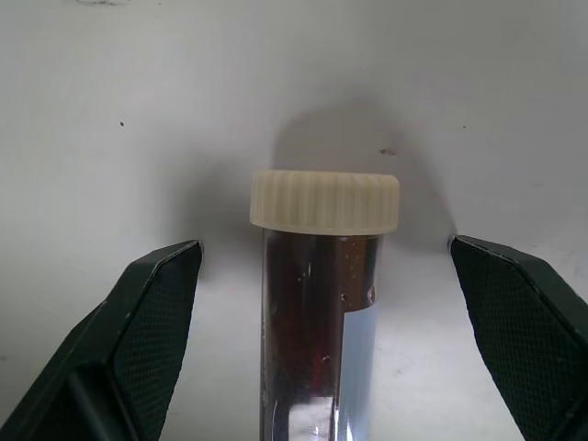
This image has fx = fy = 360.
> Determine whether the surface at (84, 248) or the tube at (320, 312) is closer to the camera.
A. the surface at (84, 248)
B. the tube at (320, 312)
B.
